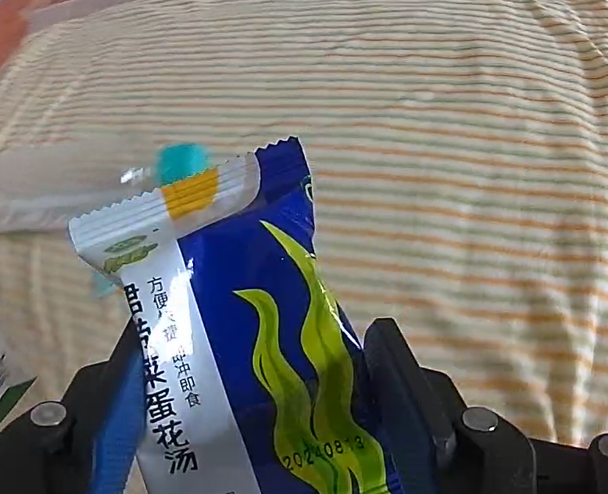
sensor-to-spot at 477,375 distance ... 8.0 in.
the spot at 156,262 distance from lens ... 4.3 in.
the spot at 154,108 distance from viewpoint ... 13.2 in.
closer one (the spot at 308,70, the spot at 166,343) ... The spot at 166,343.
